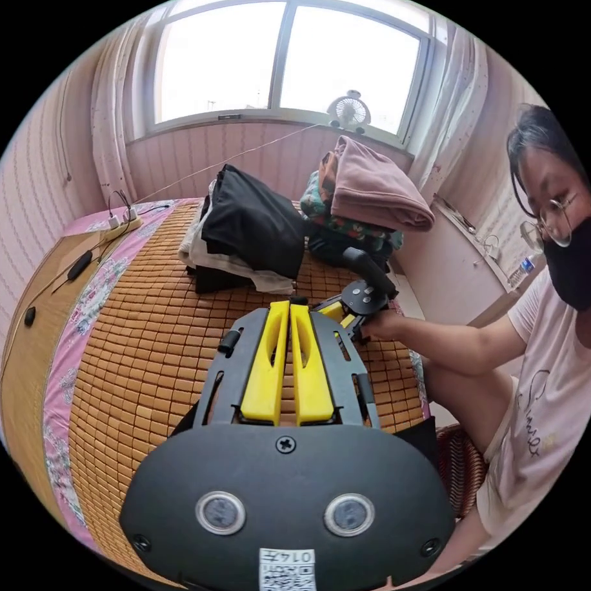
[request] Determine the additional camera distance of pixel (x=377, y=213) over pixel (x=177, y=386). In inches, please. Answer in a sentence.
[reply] From the camera, pixel (x=377, y=213) is more distant than pixel (x=177, y=386) by 3 inches.
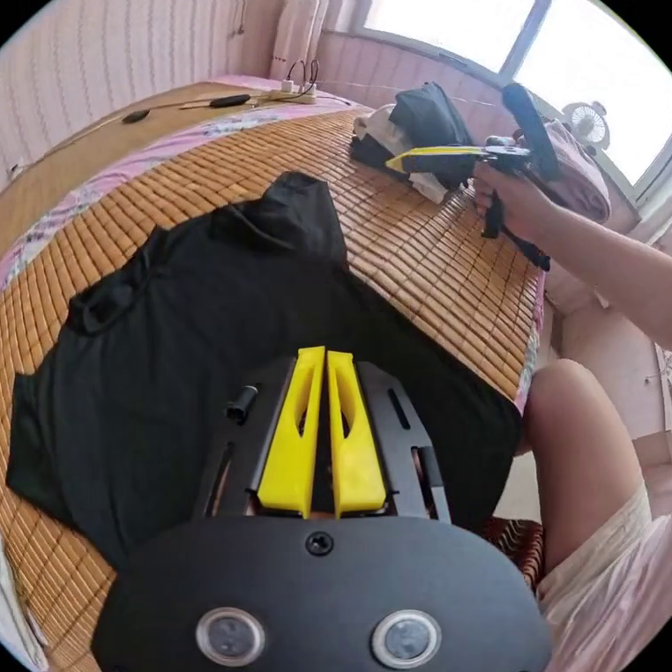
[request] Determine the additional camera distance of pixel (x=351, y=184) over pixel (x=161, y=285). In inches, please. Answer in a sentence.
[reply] From the camera, pixel (x=351, y=184) is more distant than pixel (x=161, y=285) by 8 inches.
